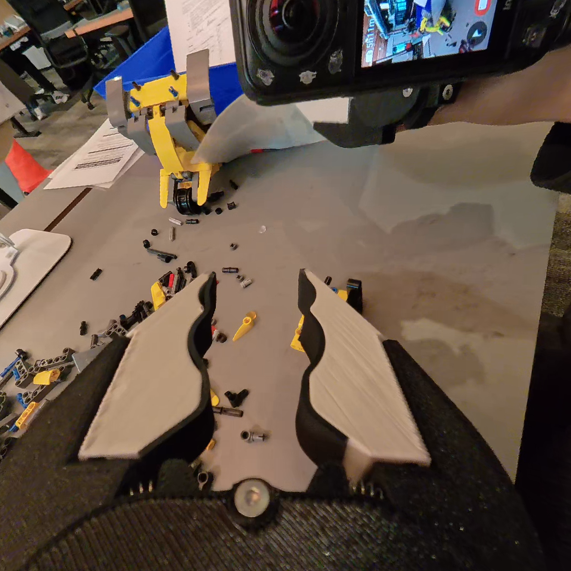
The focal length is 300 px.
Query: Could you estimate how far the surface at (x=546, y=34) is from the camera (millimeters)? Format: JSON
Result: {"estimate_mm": 111}
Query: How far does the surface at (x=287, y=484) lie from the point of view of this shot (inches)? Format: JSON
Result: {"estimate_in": 6.9}
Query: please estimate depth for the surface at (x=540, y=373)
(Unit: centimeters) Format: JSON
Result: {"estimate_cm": 27.9}
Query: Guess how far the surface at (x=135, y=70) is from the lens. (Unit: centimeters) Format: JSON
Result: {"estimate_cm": 47.7}
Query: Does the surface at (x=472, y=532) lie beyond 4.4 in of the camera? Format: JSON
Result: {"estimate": false}
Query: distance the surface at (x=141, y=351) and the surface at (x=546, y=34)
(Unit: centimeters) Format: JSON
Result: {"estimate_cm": 16.1}
